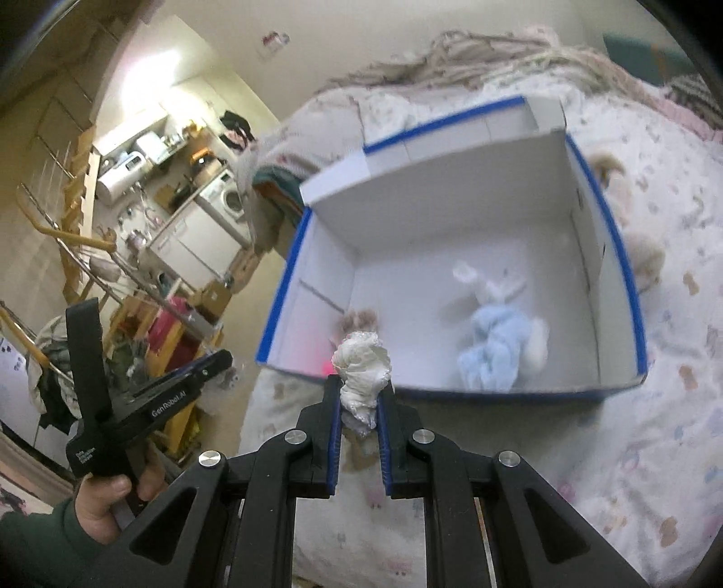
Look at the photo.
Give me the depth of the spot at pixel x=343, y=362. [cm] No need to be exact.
12 centimetres.
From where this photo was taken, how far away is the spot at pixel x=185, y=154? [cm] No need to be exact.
241 centimetres.
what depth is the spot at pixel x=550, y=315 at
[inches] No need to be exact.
9 inches.
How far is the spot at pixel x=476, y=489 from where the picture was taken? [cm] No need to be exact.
6 centimetres.
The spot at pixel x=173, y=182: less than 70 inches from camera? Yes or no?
No.
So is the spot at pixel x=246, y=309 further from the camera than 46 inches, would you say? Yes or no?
Yes.
